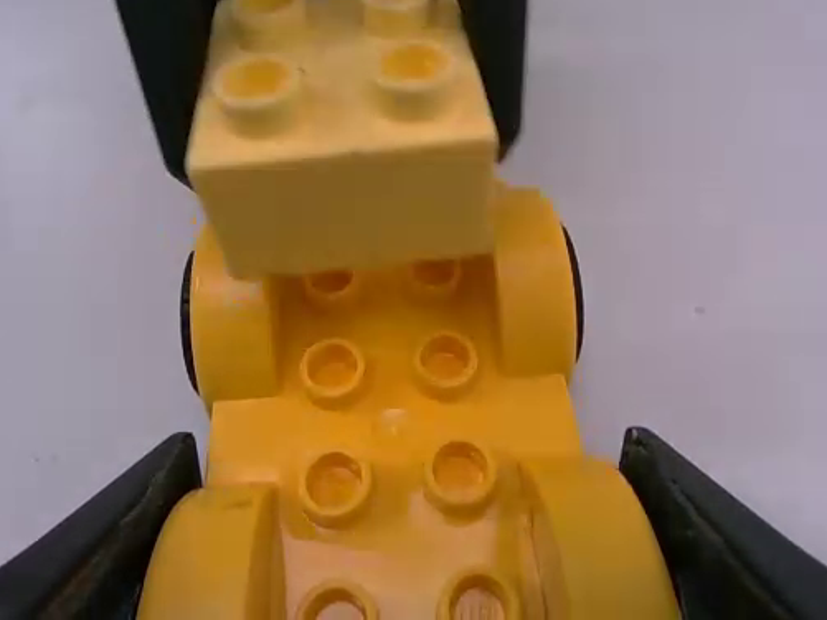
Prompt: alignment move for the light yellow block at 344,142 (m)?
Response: Adjust 0.01 m left and 0.05 m up.

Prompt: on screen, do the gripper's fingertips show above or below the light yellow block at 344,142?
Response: In the picture, the gripper's fingertips are below the light yellow block at 344,142.

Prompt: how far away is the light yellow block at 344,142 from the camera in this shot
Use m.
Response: Looks like 0.07 m.

